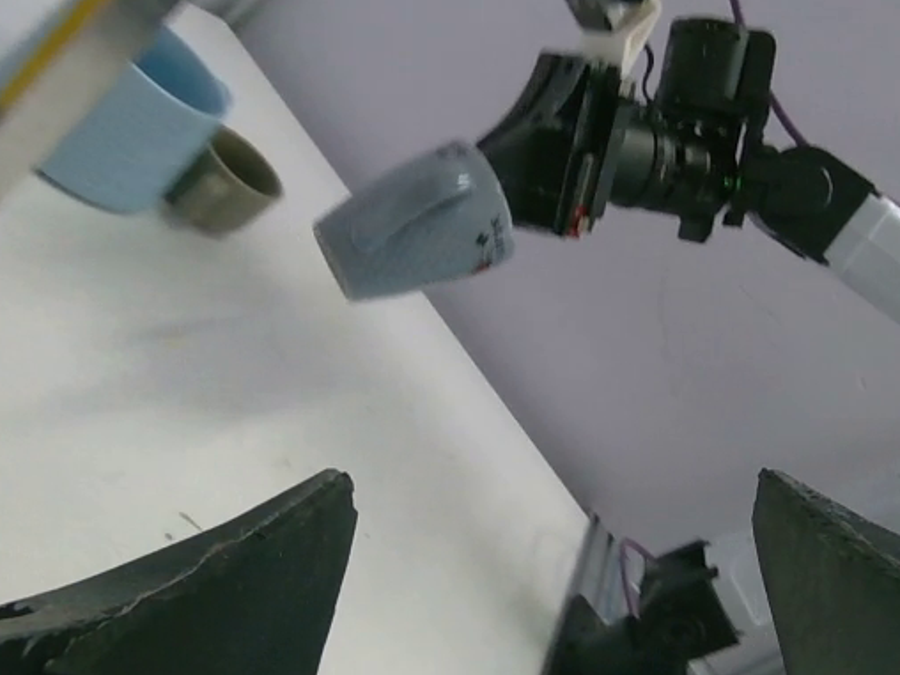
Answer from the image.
If this photo were rotated 90 degrees clockwise, would the mug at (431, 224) be above or below the light blue cup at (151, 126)?
(1) above (2) below
Answer: (2) below
If the camera were level and pointing due north, would the light blue cup be toward the west or east?
(1) west (2) east
Answer: (1) west
